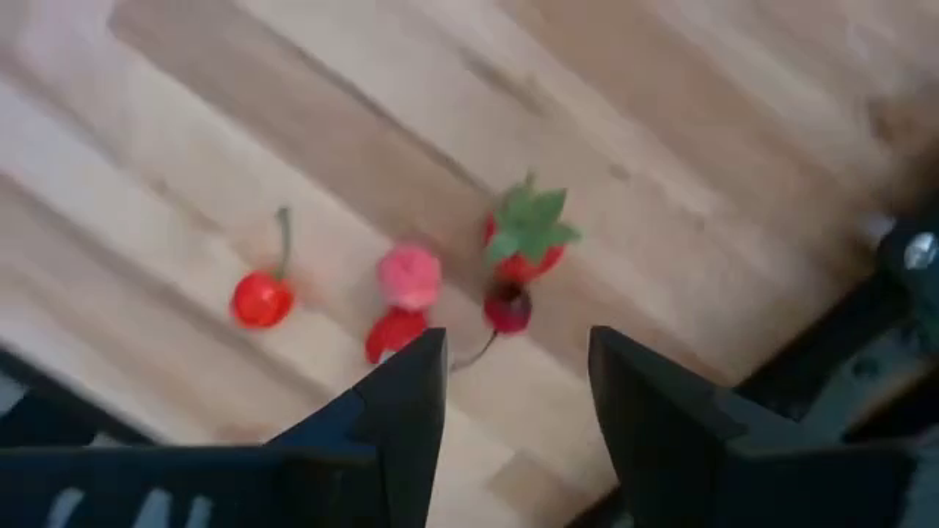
> what's the forward distance to the red berries at column 505, row 286 from the fingertips along the approach axis
Options: 2.0 inches | 3.9 inches | 1.0 inches
3.9 inches
